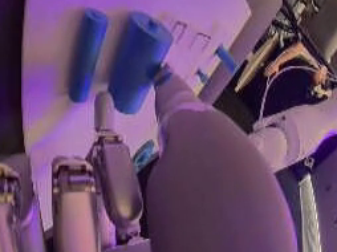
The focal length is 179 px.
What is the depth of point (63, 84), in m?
0.113
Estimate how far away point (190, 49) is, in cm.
17.4
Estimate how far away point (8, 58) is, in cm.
7.5
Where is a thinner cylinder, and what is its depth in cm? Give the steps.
Pixel: (89, 53)
Edge pixels: (74, 100), (97, 11)
Apparent span = sqrt((97 - 74)**2 + (100 - 11)**2) = 92 px
Physical span ~ 4.8 cm
Distance from the camera = focal length * physical span / apparent span = 179 * 4.8 / 92 = 9.3 cm
